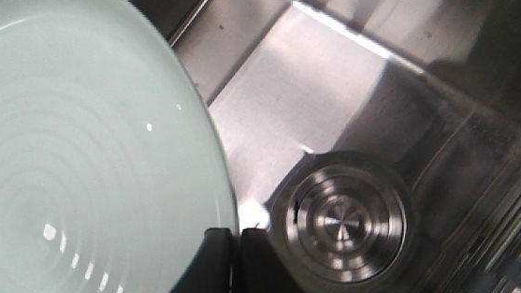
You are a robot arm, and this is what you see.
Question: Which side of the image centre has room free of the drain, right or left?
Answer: Left.

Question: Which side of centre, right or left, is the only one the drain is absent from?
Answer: Left.

